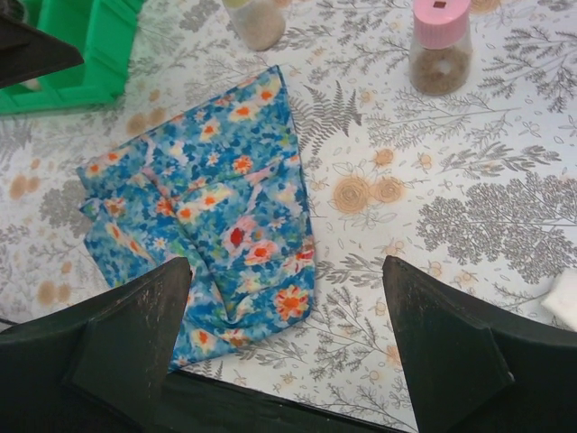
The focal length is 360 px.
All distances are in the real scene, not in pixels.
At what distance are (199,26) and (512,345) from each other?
609 mm

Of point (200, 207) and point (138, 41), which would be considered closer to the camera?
point (200, 207)

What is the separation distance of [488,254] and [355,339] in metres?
0.16

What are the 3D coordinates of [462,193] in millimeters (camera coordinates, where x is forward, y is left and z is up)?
(364, -180, 28)

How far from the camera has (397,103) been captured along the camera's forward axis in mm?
407

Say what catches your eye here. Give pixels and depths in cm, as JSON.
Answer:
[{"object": "pink-lidded bottle", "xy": [440, 50], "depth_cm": 32.6}, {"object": "cream bottle", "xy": [257, 18], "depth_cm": 44.6}, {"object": "blue floral cloth", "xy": [207, 216], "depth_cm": 45.7}]

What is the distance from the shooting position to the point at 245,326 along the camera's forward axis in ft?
1.28

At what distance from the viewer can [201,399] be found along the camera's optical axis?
1.402 feet

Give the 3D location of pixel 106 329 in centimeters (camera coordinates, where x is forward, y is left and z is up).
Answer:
(8.1, 4.2, -2.5)

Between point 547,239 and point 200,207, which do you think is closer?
point 547,239

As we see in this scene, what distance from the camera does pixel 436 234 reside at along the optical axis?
1.199ft

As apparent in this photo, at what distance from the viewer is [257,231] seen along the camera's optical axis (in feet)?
1.39

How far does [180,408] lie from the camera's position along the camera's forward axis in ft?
1.43

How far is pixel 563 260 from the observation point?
0.32m

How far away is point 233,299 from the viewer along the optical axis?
42.6 cm

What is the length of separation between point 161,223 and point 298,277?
0.647 feet

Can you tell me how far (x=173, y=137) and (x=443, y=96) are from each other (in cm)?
35.6

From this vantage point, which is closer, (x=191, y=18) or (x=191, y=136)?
(x=191, y=136)
